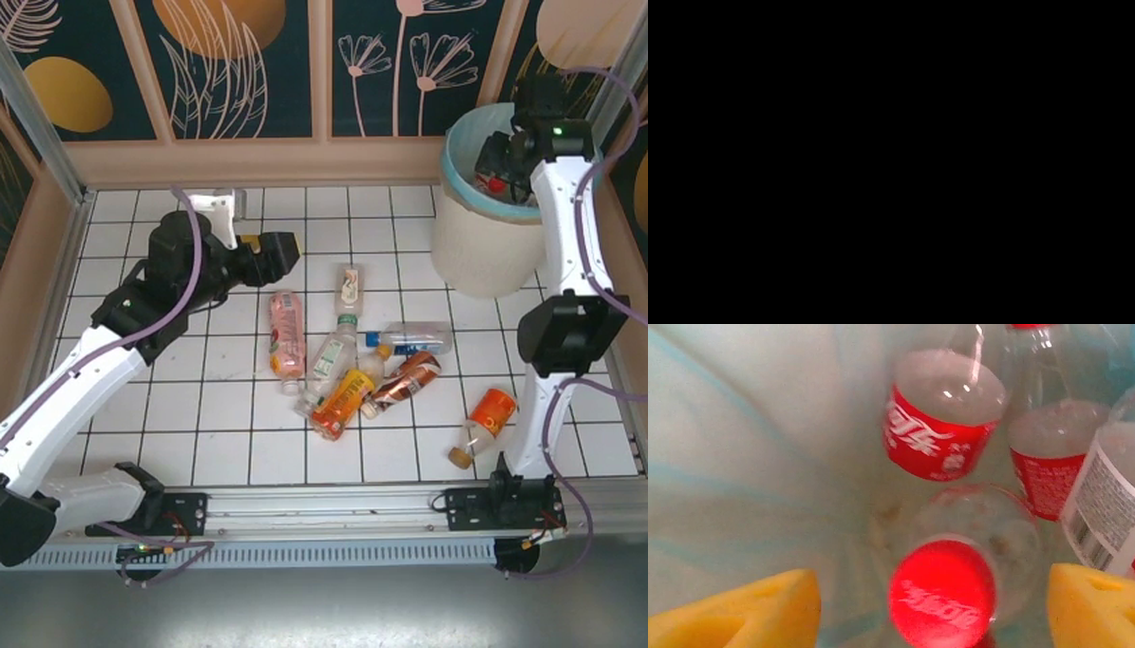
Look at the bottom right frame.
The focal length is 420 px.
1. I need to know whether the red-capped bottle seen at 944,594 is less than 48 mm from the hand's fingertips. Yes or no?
Yes
